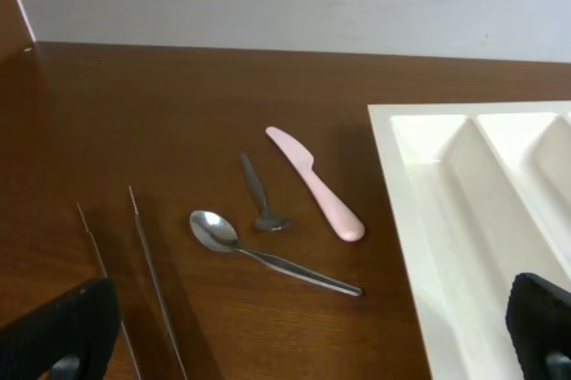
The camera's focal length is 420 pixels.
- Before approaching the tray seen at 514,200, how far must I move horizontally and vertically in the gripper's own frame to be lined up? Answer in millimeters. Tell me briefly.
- Shift 143mm right and 90mm down.
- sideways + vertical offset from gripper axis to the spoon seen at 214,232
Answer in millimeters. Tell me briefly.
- The gripper should go 80mm left and 130mm down.
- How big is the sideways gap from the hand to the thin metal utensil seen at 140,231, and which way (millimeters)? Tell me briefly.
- My estimate is 141mm left.
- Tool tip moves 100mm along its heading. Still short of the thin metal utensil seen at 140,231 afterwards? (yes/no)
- yes
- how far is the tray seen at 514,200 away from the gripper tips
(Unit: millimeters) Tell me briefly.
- Something like 247mm.
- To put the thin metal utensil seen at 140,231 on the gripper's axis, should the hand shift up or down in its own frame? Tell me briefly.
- The gripper should go down.
